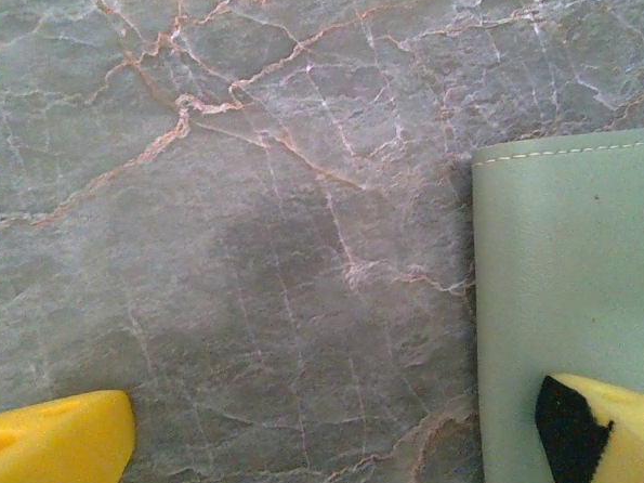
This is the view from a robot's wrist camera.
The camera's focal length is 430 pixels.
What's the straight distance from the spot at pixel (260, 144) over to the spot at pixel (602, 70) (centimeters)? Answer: About 8.8 cm.
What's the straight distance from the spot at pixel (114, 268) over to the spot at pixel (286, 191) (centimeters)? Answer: About 4.2 cm.
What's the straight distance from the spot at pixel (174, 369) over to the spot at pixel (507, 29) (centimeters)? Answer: About 11.3 cm.
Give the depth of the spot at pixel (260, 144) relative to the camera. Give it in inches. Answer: About 3.8 in.
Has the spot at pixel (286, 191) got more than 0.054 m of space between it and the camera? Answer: Yep.
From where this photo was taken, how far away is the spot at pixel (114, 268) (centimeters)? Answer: About 9.4 cm.
